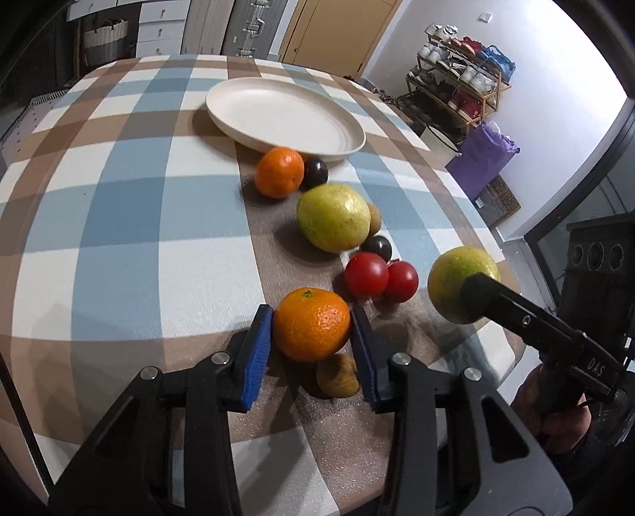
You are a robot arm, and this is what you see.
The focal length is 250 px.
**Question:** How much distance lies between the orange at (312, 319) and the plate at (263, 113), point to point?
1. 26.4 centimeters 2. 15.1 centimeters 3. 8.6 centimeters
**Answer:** 1

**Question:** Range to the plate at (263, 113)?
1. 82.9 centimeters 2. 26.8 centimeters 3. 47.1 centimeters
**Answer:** 2

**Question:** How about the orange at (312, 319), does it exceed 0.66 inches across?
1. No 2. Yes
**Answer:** 2

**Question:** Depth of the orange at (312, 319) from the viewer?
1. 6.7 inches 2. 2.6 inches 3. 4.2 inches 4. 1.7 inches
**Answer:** 3

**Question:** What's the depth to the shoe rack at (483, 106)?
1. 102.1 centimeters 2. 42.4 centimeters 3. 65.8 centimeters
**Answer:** 1

